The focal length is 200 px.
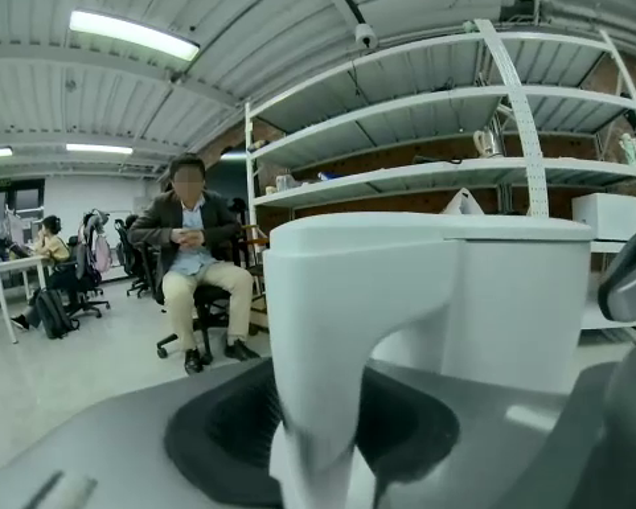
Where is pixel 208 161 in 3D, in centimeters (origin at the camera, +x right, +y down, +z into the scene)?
(-188.5, -162.0, 299.8)

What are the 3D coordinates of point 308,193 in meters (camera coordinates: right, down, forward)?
(-0.065, -0.439, 1.398)

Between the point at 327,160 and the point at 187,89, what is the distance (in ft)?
6.621

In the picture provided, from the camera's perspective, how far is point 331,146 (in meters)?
1.521

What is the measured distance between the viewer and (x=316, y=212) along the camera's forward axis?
205.4cm

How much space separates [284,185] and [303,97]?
76.0 cm

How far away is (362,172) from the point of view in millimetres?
1727

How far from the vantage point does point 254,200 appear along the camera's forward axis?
5.305 feet

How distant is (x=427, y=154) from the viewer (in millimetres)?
1432

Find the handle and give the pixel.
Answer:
[337, 353]

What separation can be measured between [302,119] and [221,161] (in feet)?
3.534

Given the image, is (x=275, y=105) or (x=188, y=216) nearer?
(x=188, y=216)

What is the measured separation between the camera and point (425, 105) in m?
0.926

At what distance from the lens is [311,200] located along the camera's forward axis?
1.690 metres

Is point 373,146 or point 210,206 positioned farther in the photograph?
point 373,146

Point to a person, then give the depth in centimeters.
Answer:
(188, 269), 97.3 centimeters

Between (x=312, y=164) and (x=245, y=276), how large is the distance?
4.719ft

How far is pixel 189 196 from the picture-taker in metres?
0.918
